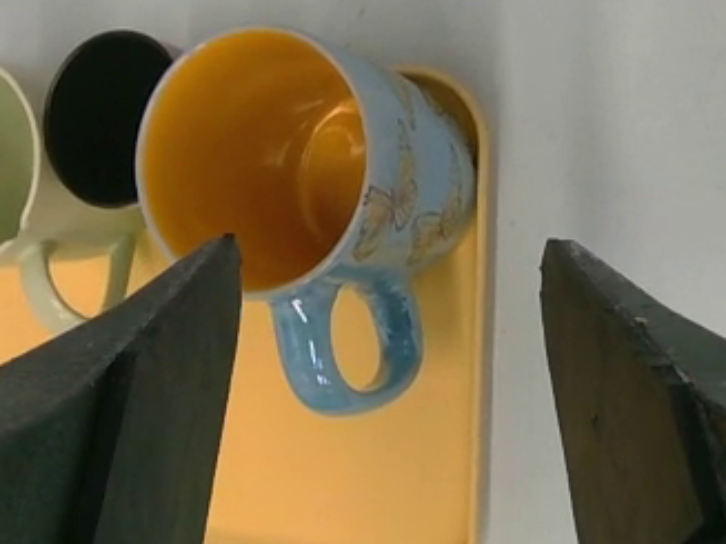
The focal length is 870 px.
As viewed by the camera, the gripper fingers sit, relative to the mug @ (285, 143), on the right.
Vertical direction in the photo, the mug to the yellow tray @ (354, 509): down.
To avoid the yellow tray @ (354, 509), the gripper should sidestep right.
